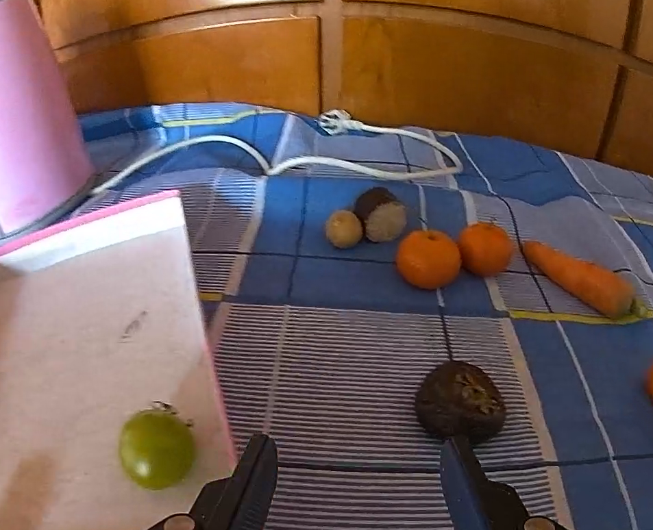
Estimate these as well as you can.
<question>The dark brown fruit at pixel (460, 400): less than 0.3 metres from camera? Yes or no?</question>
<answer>Yes</answer>
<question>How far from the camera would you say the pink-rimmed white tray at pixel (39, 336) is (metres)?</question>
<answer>The z-distance from the camera to the pink-rimmed white tray at pixel (39, 336) is 0.226 metres.</answer>
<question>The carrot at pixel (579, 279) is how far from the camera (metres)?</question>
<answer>Relative to the camera, the carrot at pixel (579, 279) sits at a depth of 0.255 metres.</answer>
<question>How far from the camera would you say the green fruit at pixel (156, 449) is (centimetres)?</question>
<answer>Seen from the camera, the green fruit at pixel (156, 449) lies at a depth of 14.1 centimetres.</answer>
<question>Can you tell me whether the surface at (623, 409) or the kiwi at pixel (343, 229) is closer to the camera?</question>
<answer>Depth-wise, of the surface at (623, 409) and the kiwi at pixel (343, 229), the nearer is the surface at (623, 409).</answer>
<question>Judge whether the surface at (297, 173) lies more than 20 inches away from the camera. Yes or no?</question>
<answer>No</answer>
